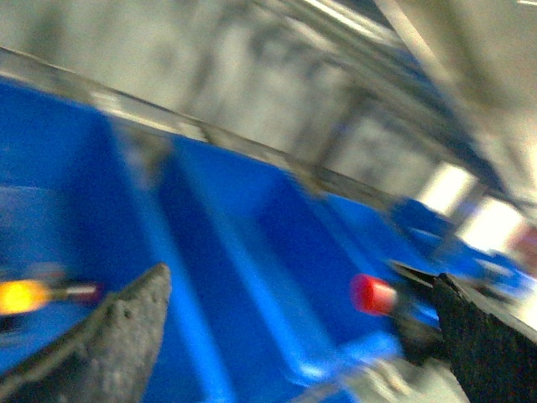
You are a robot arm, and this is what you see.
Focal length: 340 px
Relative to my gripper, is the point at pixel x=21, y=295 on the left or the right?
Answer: left
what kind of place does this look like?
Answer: maybe a workshop or storage area
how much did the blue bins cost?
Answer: can't tell from a photo
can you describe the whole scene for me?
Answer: it's a blurry, tilted view of a row of open blue bins in front of a greyish wall. there's something yellow and dark in the bin on the left, and a red-ended thing with a dark body on the right. dark gripper parts poke in at the bottom and right edges.
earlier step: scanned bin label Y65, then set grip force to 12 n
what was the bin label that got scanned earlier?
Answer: Y65
